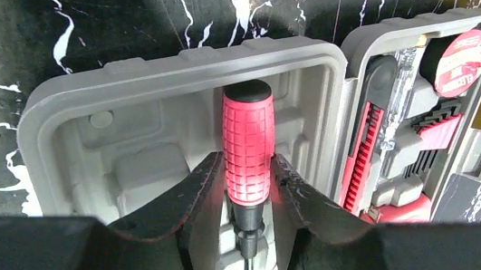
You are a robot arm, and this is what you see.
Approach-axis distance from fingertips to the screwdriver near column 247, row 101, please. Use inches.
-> 0.3 inches.
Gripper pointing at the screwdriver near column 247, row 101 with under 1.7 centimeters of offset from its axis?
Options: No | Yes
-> No
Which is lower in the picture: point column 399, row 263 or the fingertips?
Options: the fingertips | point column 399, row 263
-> point column 399, row 263
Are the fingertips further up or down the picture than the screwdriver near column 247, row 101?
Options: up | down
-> down
